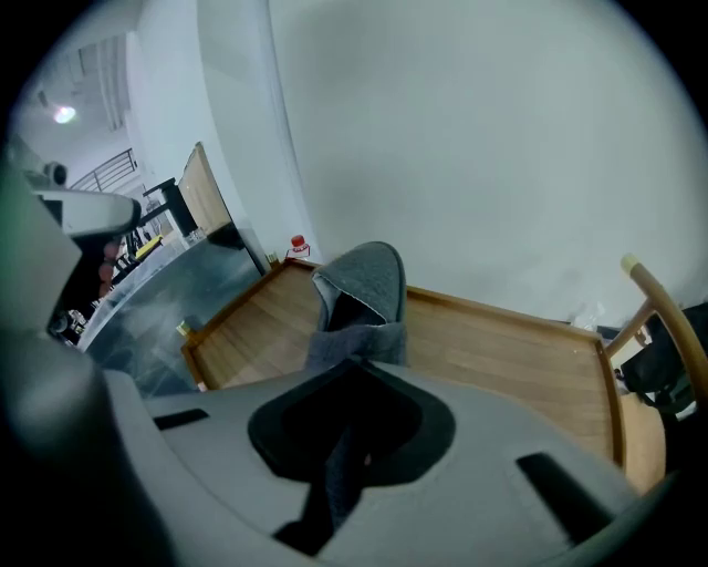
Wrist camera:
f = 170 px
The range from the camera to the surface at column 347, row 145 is 0.293 m.
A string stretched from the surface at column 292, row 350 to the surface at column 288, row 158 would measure 0.430 m.
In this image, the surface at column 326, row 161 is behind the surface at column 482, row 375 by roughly 0.176 m.
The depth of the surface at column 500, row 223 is 0.260 m.
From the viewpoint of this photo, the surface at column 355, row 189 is 0.352 m away.
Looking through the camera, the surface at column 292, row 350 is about 0.221 m away.
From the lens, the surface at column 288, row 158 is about 0.350 m away.
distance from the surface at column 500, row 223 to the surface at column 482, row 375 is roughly 0.283 m
